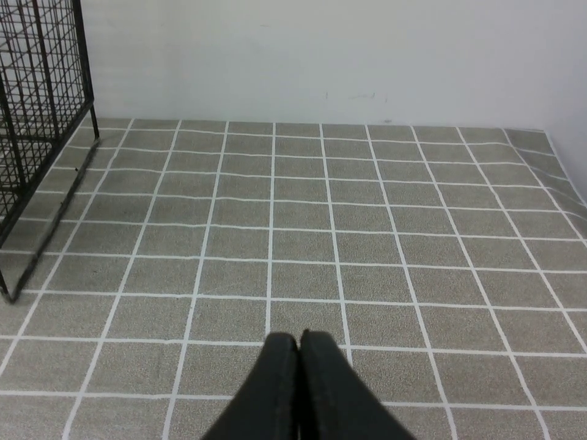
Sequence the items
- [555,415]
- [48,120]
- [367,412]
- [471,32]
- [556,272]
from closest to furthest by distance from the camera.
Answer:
[367,412], [555,415], [556,272], [48,120], [471,32]

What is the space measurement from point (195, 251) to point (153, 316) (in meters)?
0.073

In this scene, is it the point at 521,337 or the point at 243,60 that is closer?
the point at 521,337

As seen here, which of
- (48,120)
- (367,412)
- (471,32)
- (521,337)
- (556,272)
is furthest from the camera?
(471,32)

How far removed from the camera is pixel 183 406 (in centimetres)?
30.3

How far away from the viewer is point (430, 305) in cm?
38.2

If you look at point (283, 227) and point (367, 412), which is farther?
point (283, 227)

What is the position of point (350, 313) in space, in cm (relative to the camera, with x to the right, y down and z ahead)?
(3.8, 6.3, 37.0)

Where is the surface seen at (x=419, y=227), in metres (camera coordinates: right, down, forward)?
(0.104, 0.006, 0.458)

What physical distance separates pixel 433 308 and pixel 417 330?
0.027 m

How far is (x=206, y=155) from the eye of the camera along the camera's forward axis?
0.541 meters

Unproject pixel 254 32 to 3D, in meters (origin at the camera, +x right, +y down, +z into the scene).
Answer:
(-0.038, -0.185, 0.552)

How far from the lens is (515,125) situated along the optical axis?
2.042ft

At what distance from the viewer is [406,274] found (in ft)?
1.334

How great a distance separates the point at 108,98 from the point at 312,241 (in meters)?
0.300

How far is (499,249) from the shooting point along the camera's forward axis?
1.440ft

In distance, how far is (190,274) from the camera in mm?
395

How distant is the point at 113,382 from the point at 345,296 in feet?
0.525

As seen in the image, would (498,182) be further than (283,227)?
Yes

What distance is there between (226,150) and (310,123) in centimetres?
11.2

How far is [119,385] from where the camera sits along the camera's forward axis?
0.312 m

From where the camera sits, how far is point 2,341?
33.3 centimetres

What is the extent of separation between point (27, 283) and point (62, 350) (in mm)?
72
